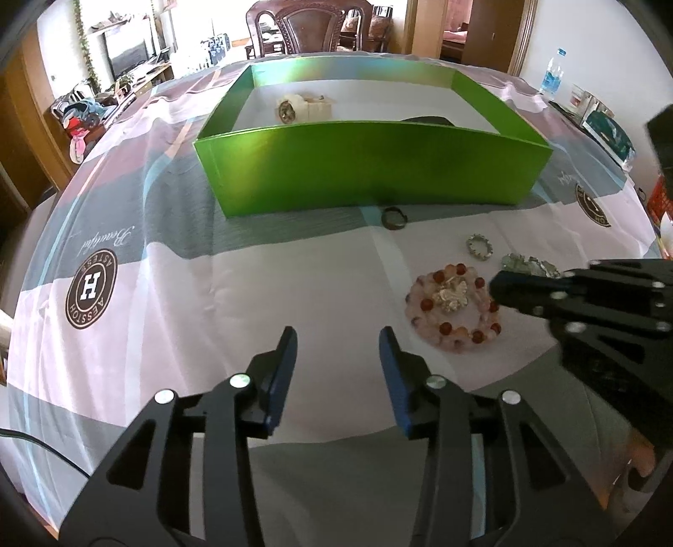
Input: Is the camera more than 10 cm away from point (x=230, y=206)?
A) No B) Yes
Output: B)
